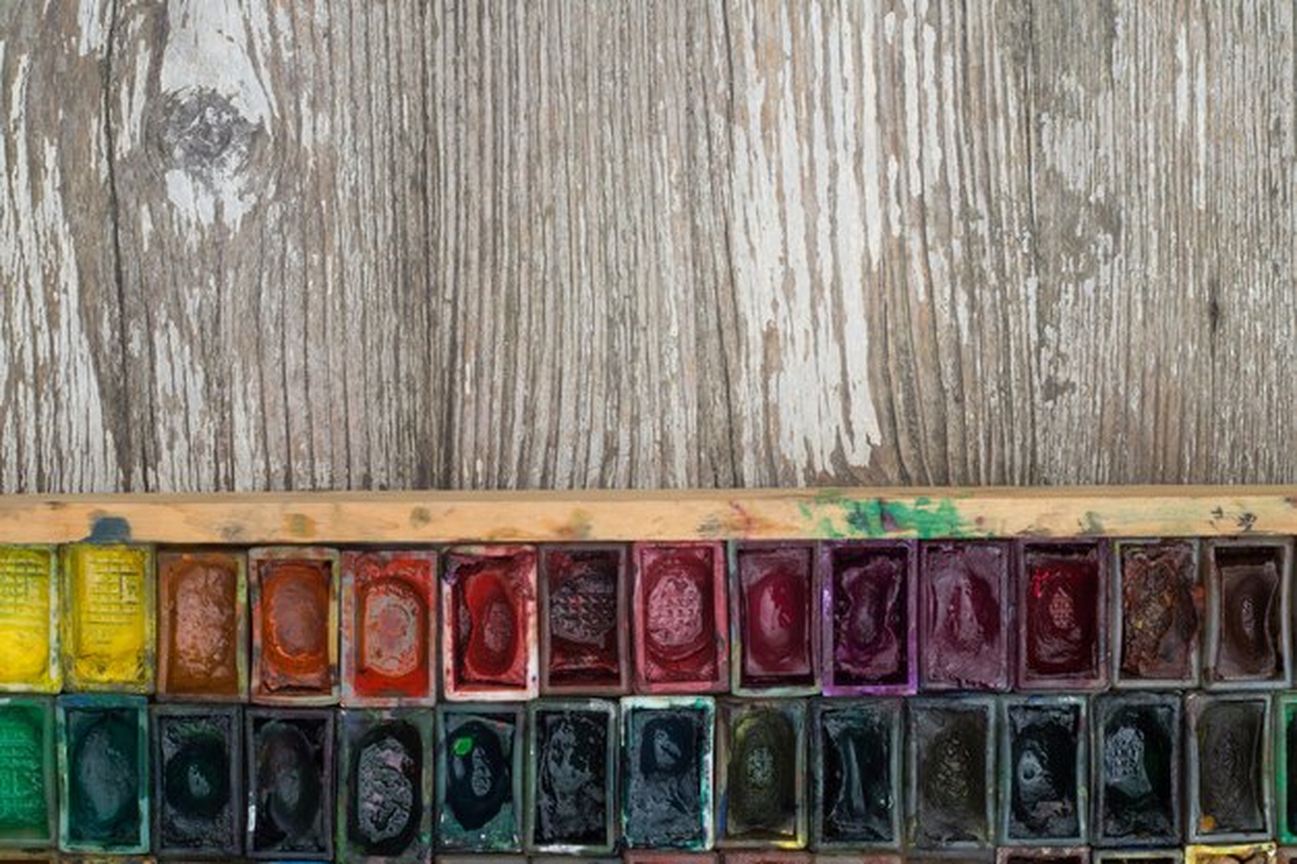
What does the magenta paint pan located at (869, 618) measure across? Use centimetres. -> 2 cm
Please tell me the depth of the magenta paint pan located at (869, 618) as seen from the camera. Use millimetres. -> 452 mm
